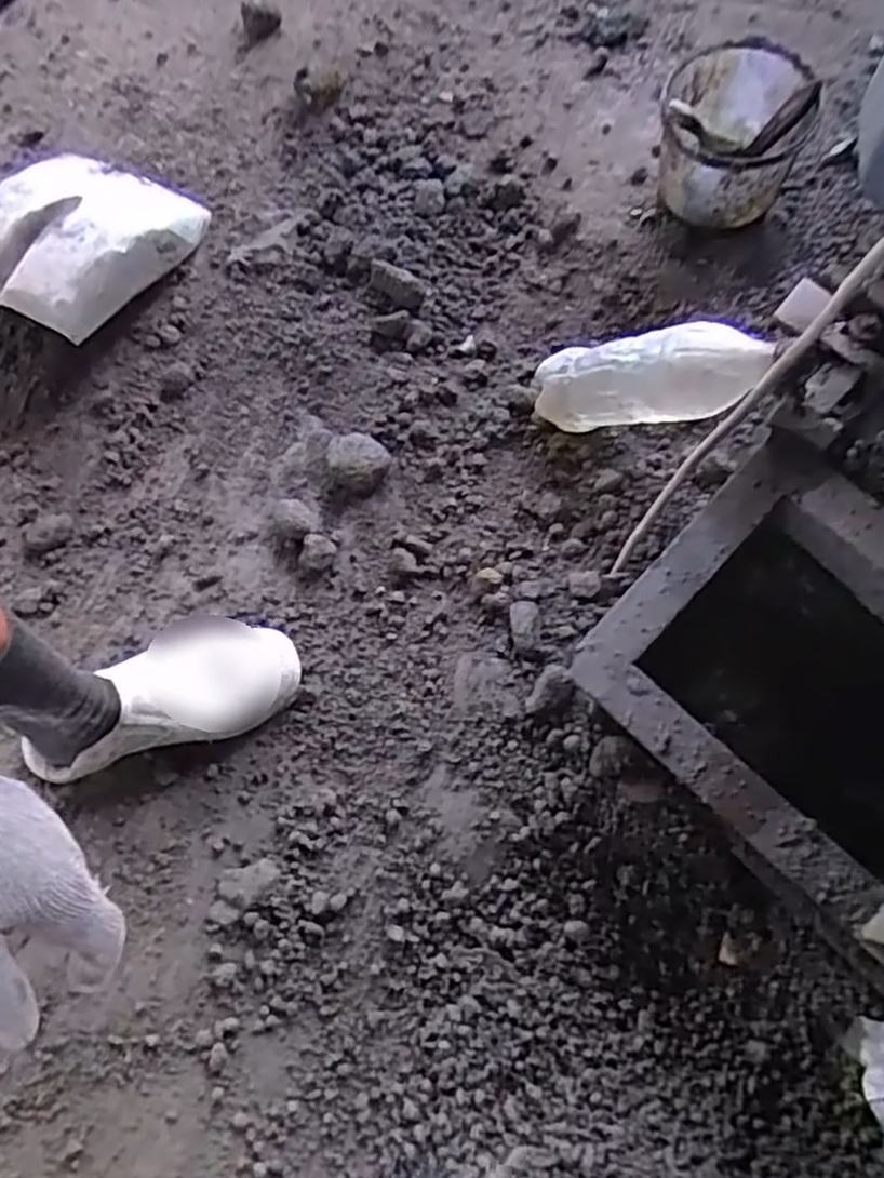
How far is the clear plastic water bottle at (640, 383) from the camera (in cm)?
73.2
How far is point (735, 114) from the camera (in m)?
0.75
